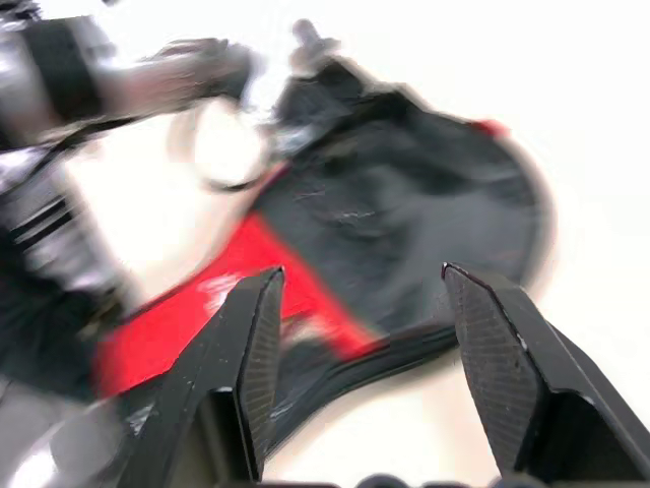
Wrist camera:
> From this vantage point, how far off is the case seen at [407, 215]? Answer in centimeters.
25.7 cm
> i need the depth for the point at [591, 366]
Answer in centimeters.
6.6 cm
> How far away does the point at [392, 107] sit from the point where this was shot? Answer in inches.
11.6 in
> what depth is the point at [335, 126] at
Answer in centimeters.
29.3 cm
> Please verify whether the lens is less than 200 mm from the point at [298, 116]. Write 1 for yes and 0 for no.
0
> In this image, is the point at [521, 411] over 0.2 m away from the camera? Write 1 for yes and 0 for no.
0
